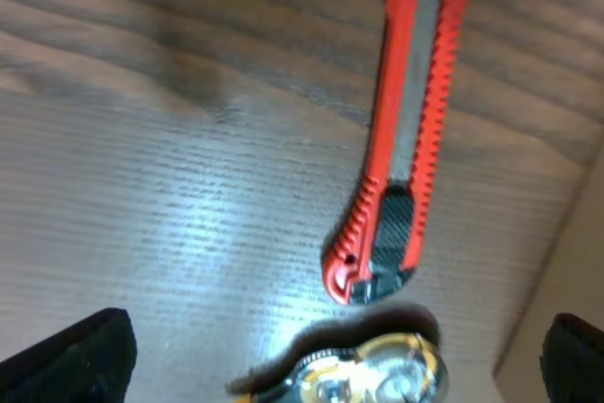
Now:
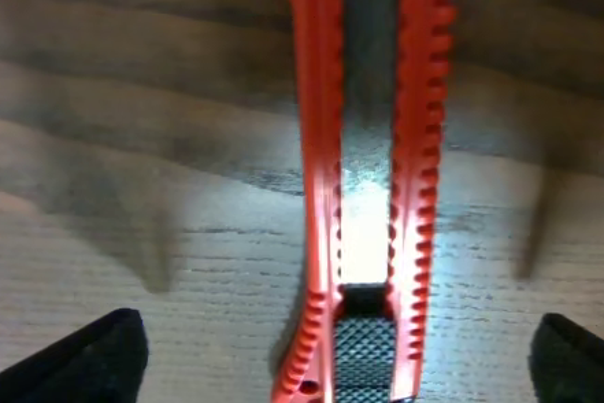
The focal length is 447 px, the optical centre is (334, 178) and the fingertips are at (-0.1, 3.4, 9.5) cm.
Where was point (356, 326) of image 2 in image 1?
[394, 201]
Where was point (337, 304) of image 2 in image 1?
[383, 190]
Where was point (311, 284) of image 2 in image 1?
[367, 176]
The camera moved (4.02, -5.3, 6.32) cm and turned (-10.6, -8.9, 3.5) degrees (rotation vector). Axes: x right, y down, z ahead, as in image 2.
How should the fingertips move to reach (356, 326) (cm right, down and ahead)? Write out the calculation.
Same point in image 1: (394, 201)
Lens distortion: small
Without the rotation = (394, 201) rotated by (10.6, 8.9, -3.5) degrees = (467, 111)
Disparity in y = 111 - 326 = -215 px
Pixels from centre = 111 - 178 = -67 px
Depth = (focal length * move down - pixels from centre * move ahead) / disparity = (447 * (-5.3) - (-67) * 6.32) / (-215) = (-2369.1 - (-423.44)) / (-215) = -1945.66 / (-215) = 9.0 cm
Right of the camera = (x - centre x) * depth / focal length = (356 - 334) * 9.0 / 447 = 0.4 cm
Down from the camera = (y - centre y) * depth / focal length = (326 - 178) * 9.0 / 447 = 3.0 cm
Offset = (right, down, depth) - fingertips = (0.4, 3.0, 9.0) - (-0.1, 3.4, 9.5) = (0.5, -0.4, -0.5) cm
If I closed now, would that point be between the fingertips? yes
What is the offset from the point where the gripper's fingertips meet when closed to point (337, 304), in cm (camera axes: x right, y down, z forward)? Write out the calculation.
Same point in image 1: (383, 190)
Lens distortion: small
Without the rotation = (383, 190) rotated by (10.6, 8.9, -3.5) degrees = (454, 100)
Disparity in y = 100 - 304 = -204 px
Pixels from centre = 100 - 178 = -78 px
Depth = (focal length * move down - pixels from centre * move ahead) / disparity = (447 * (-5.3) - (-78) * 6.32) / (-204) = (-2369.1 - (-492.96)) / (-204) = -1876.14 / (-204) = 9.2 cm
Right of the camera = (x - centre x) * depth / focal length = (337 - 334) * 9.2 / 447 = 0.1 cm
Down from the camera = (y - centre y) * depth / focal length = (304 - 178) * 9.2 / 447 = 2.6 cm
Offset = (right, down, depth) - fingertips = (0.1, 2.6, 9.2) - (-0.1, 3.4, 9.5) = (0.2, -0.8, -0.3) cm
If I closed now, would that point be between the fingertips? yes
